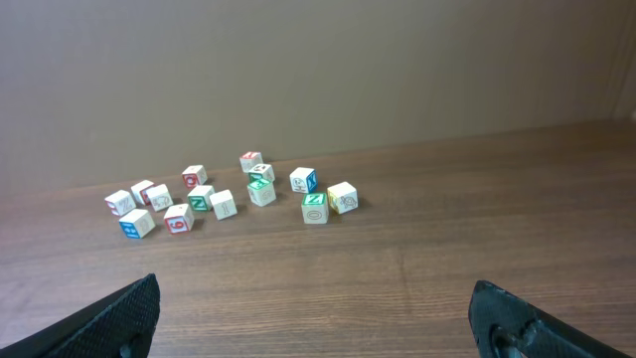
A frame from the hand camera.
> If an outpainting tool extended the scene outward past the green-faced cube at (x=314, y=200), away from the baseball cube at (x=120, y=202), which border would grow, left or right?
right
> Moving a pointer leftward across the image, is the green-faced cube at (x=314, y=200) reached after the baseball cube at (x=120, y=202)?
no
